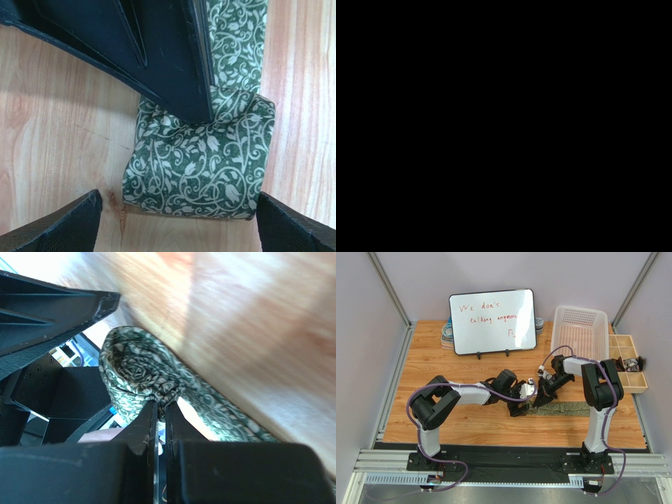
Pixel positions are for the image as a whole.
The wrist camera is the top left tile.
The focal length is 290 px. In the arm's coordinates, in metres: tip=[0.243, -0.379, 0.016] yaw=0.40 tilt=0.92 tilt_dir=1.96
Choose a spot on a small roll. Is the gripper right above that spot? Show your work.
Small roll: pixel (199, 160)
Going straight down, the gripper lands at: (178, 200)
Offset right in the picture ≈ 0.009 m
Offset up in the picture ≈ 0.019 m
Picture right, in the arm's axes = (cos(yaw), sin(yaw)) = (cos(0.40), sin(0.40)) = (0.921, 0.389)
Picture up, in the arm's axes = (-sin(yaw), cos(yaw)) = (-0.389, 0.921)
Move = offset right × picture right + offset up × picture up = 0.009 × (0.921, 0.389) + 0.019 × (-0.389, 0.921) = (0.001, 0.021) m
Target = tip + move = (0.243, -0.379) + (0.001, 0.021) = (0.244, -0.358) m
Distance to move = √(0.001² + 0.021²) = 0.021 m
Lined up (within 0.02 m)? 0.021 ≥ 0.02, so no
